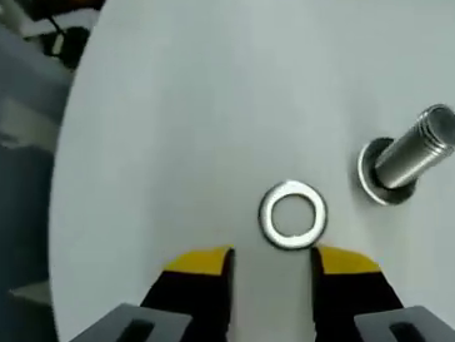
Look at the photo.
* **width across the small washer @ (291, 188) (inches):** 1.4
